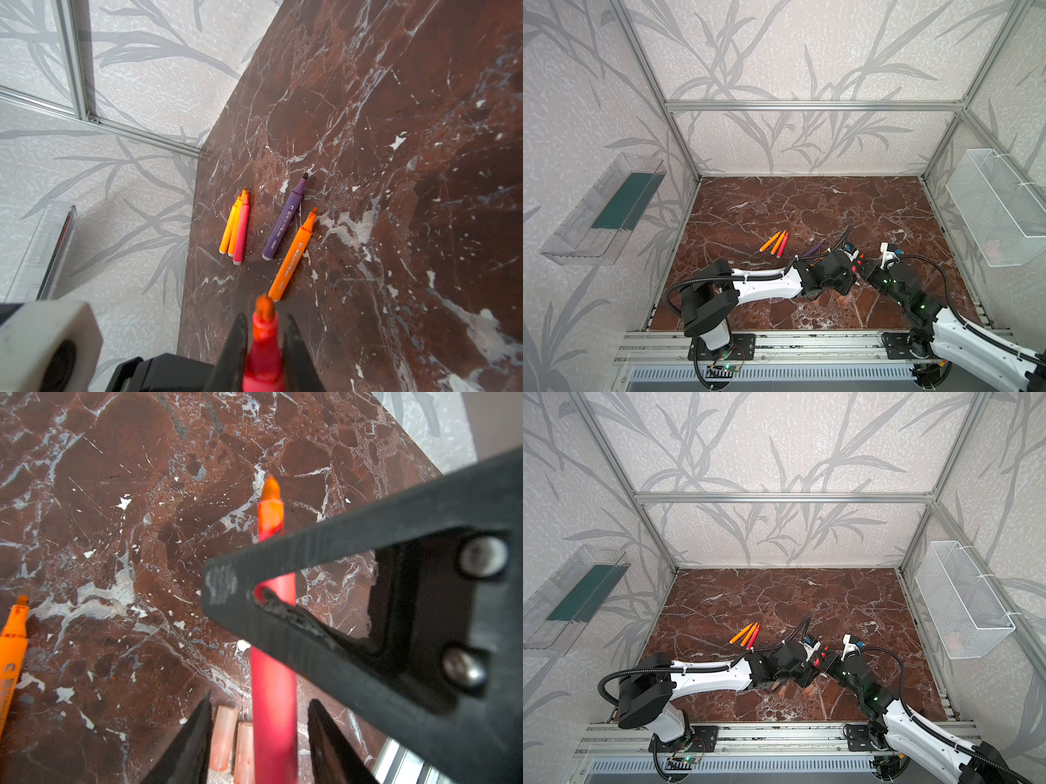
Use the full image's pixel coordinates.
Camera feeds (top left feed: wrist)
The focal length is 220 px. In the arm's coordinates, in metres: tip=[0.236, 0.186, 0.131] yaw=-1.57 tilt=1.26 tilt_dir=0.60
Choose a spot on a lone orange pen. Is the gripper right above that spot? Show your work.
Lone orange pen: at (291, 258)
Spot straight below the gripper: (258, 324)
Gap right in the image ≈ -0.113 m (measured parallel to the ground, though from here the point appears right of the landing spot)
Gap up in the image ≈ 0.054 m
Image right, in the arm's axes = (cos(yaw), sin(yaw)) = (cos(-1.57), sin(-1.57)) = (0.001, -1.000)
Image up, in the arm's axes = (-sin(yaw), cos(yaw)) = (1.000, 0.001)
Move = gap right · image right + gap up · image up = -0.113 · (0.001, -1.000) + 0.054 · (1.000, 0.001) = (0.054, 0.113) m
Target = tip + move = (0.236, 0.186) + (0.054, 0.113) = (0.290, 0.299) m
Length of the move = √(0.054² + 0.113²) = 0.125 m
Lined up (within 0.02 m)? 0.125 ≥ 0.02, so no
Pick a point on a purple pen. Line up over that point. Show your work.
Purple pen: at (284, 223)
Spot straight below the gripper: (258, 324)
Gap right in the image ≈ -0.127 m (measured parallel to the ground, though from here the point appears right of the landing spot)
Gap up in the image ≈ 0.096 m
Image right, in the arm's axes = (cos(yaw), sin(yaw)) = (cos(-1.57), sin(-1.57)) = (0.001, -1.000)
Image up, in the arm's axes = (-sin(yaw), cos(yaw)) = (1.000, 0.001)
Move = gap right · image right + gap up · image up = -0.127 · (0.001, -1.000) + 0.096 · (1.000, 0.001) = (0.096, 0.127) m
Target = tip + move = (0.236, 0.186) + (0.096, 0.127) = (0.332, 0.313) m
Length of the move = √(0.096² + 0.127²) = 0.159 m
Already lined up (within 0.02 m)? 0.159 ≥ 0.02, so no
